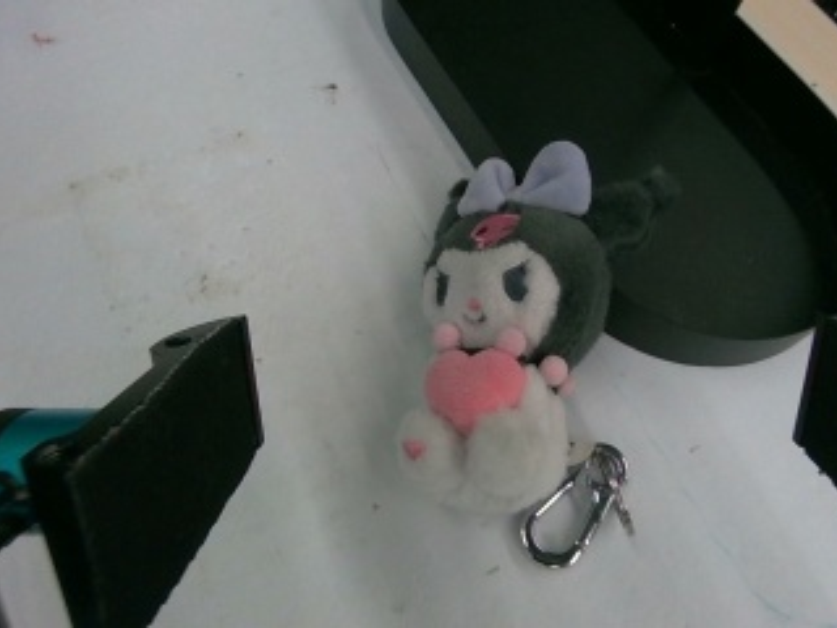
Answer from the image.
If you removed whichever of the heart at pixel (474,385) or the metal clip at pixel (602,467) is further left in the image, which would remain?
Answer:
the metal clip
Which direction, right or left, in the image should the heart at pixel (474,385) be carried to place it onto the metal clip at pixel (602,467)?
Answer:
right
